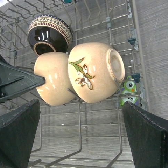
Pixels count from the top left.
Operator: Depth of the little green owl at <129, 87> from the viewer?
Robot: 32.6cm
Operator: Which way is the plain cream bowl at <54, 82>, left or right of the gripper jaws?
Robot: left
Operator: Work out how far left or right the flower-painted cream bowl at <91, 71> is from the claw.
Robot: right 1.5cm
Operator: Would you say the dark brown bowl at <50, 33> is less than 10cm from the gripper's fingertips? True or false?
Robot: false
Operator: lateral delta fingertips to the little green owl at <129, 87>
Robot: right 10.1cm
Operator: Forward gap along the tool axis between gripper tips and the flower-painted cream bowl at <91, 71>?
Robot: 9.0cm
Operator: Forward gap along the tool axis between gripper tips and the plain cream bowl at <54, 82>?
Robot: 10.0cm
